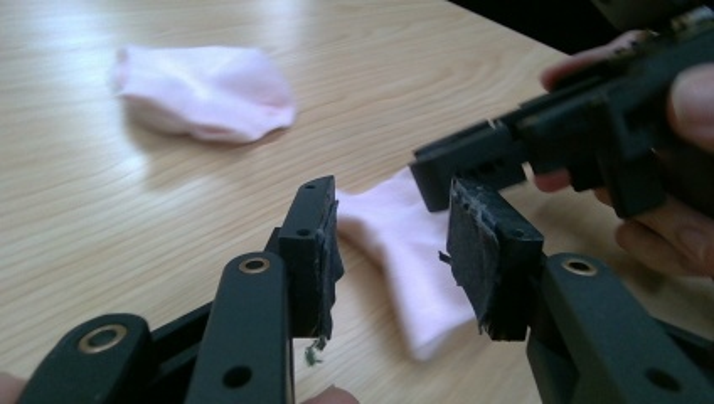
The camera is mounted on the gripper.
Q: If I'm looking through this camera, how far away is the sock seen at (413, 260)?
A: 16.4 centimeters
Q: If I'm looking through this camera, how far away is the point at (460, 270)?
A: 9.9 centimeters
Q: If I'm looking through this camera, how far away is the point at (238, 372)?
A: 5.1 centimeters
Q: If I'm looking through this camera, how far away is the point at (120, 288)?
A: 14.0 centimeters
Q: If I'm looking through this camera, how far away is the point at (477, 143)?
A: 13.0 centimeters
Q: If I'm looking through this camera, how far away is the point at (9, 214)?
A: 15.5 centimeters
